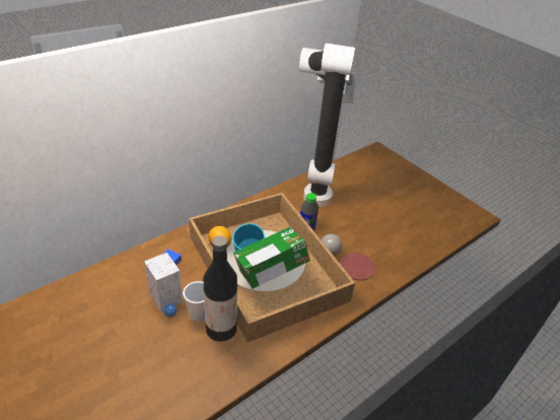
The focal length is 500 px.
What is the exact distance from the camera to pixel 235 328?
3.932 ft

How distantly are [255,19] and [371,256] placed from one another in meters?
0.793

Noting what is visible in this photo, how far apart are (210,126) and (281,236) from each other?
548 millimetres

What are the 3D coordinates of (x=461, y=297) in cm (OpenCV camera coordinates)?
(87.4, 42.4, 237.6)

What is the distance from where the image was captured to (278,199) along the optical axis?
1521mm

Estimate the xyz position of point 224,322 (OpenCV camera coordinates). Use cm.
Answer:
(-12.8, 25.9, 114.2)

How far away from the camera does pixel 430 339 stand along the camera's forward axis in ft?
7.153

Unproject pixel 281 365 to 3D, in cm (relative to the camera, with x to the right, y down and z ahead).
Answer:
(0.3, 36.3, 115.0)

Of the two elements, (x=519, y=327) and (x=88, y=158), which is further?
(x=88, y=158)

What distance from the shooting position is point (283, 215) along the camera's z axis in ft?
5.053

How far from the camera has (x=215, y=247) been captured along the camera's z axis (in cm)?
101.6

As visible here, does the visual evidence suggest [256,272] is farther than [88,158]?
No

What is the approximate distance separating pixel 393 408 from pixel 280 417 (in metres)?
1.121

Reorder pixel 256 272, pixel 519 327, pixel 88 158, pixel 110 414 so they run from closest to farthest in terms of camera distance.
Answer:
pixel 110 414 < pixel 256 272 < pixel 519 327 < pixel 88 158

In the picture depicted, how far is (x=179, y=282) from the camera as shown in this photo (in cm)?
121.8

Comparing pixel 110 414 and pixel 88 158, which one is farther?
pixel 88 158

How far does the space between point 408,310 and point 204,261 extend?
4.161ft

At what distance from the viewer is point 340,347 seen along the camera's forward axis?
2.118 m

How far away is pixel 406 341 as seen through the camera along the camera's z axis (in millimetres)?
2164

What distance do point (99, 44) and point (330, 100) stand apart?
61.0 centimetres

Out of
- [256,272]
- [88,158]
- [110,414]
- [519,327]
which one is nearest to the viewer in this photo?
[110,414]

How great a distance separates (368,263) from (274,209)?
1.104 feet

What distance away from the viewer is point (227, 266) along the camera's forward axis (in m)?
1.064
